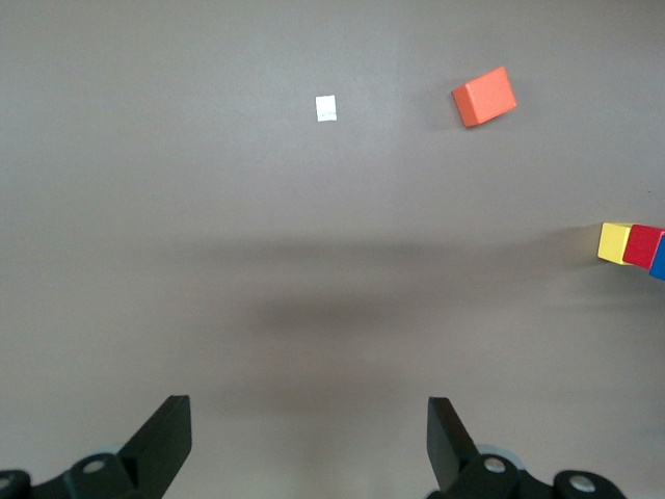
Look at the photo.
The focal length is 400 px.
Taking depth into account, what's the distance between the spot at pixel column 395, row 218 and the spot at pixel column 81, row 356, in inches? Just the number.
19.0
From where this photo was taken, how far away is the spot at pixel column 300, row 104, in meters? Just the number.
0.503
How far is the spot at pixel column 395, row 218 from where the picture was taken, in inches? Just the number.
21.3
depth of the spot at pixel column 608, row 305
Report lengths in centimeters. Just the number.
58.3
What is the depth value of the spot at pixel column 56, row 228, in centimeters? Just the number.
52.7
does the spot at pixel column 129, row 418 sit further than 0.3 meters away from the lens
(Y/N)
Y.
